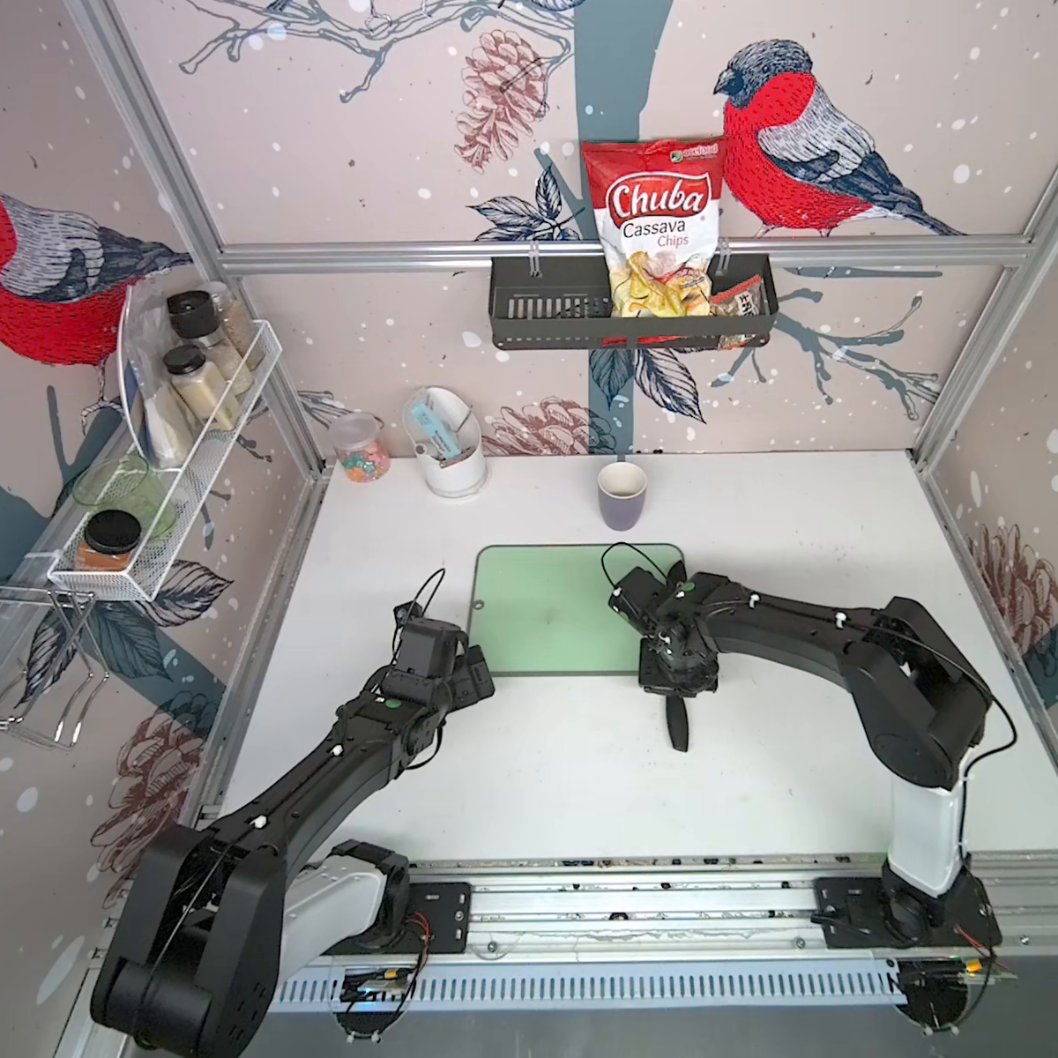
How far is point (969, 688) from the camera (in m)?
0.525
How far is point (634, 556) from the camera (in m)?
0.852
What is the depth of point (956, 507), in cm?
117.6
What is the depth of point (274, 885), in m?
0.415
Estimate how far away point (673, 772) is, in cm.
86.2
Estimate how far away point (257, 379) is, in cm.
90.2
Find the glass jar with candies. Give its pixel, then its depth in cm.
(361, 443), 114.8 cm
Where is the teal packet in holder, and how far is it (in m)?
(443, 438), 1.061 m
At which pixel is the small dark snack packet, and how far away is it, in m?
(750, 298), 0.876 m
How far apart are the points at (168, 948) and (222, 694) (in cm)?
64.6
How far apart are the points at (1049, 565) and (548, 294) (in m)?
0.844
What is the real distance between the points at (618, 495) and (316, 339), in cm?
57.3
